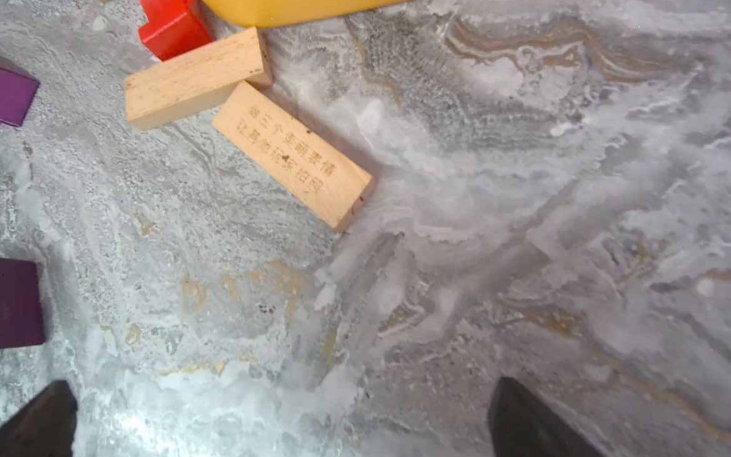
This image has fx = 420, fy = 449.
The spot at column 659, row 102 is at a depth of 0.176 m.
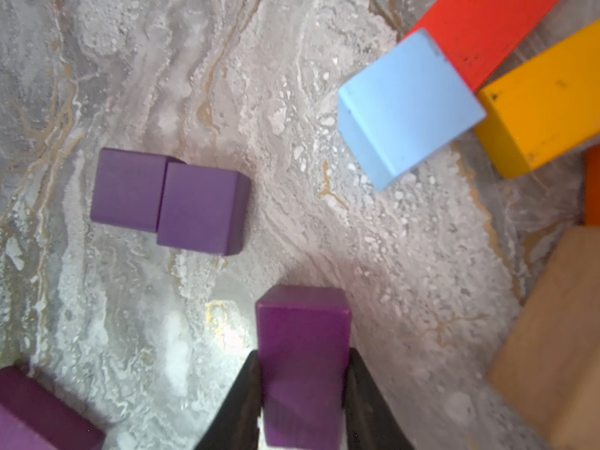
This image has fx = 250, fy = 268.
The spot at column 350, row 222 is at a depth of 0.102 m.
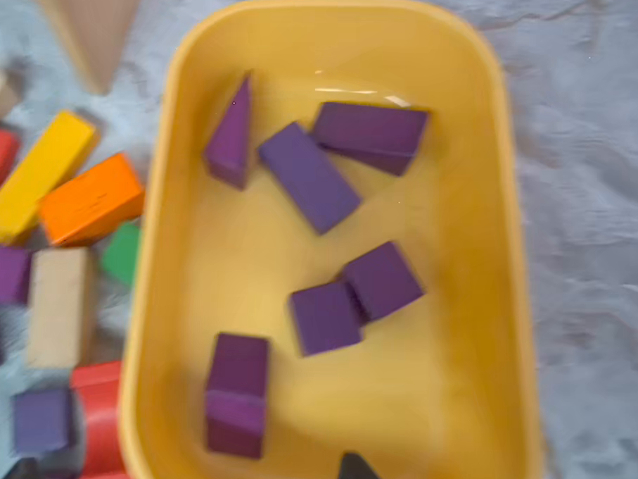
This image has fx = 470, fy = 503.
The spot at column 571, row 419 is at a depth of 0.285 m.
